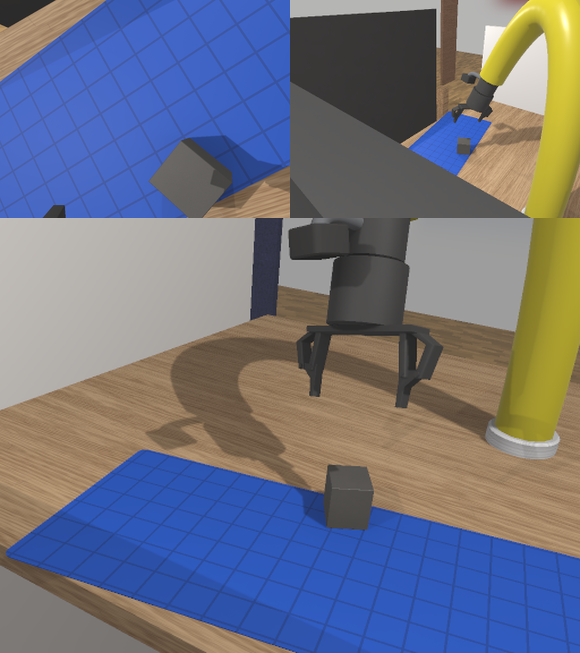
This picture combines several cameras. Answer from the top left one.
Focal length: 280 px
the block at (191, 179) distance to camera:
19.4 cm.
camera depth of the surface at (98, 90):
26.9 cm.
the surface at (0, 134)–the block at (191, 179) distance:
21.9 cm.
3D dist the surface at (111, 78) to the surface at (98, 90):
1.8 cm.
